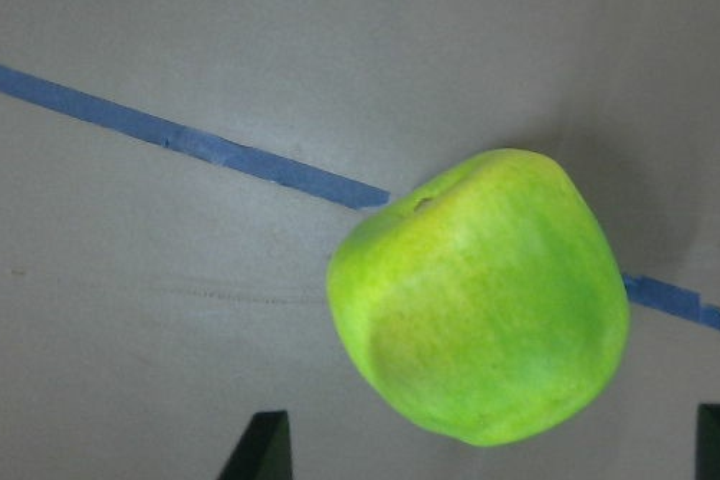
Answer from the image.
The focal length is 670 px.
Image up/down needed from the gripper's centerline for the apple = up
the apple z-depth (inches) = 6
